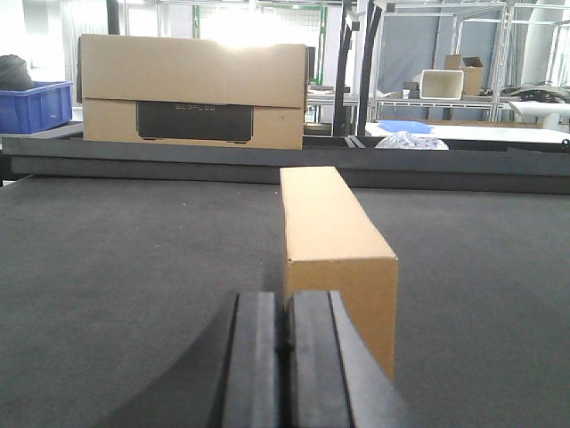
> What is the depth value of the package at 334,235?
10.4 in, roughly.
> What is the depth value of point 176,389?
3.1 in, roughly.
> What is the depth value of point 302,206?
12.7 in, roughly.
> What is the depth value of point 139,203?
31.3 in, roughly.
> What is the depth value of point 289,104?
37.2 in, roughly.
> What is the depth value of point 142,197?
32.7 in, roughly.
